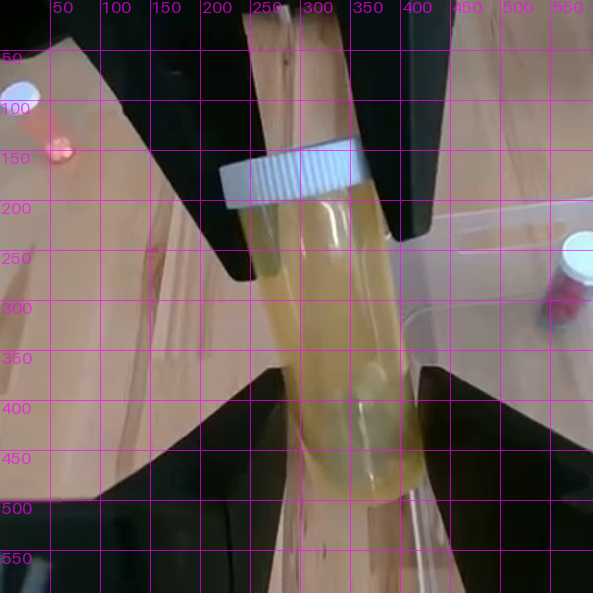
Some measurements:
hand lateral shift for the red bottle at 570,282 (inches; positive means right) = +5
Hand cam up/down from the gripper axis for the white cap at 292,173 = up
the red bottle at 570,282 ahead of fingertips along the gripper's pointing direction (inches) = 6
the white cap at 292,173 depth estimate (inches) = 3
